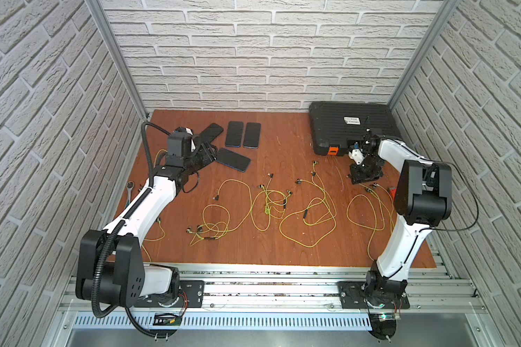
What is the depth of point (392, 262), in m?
0.627
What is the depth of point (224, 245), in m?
0.850
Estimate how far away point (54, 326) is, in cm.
71.7
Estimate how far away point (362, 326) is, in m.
0.712
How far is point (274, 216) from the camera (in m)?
0.899
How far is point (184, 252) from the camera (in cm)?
83.5
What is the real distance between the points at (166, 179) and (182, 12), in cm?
62.2
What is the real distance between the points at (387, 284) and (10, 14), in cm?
110.5
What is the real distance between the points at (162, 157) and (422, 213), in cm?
62.6
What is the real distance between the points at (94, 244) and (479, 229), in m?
0.996
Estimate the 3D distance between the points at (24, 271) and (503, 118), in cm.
128.5
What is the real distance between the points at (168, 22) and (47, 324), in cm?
99.9
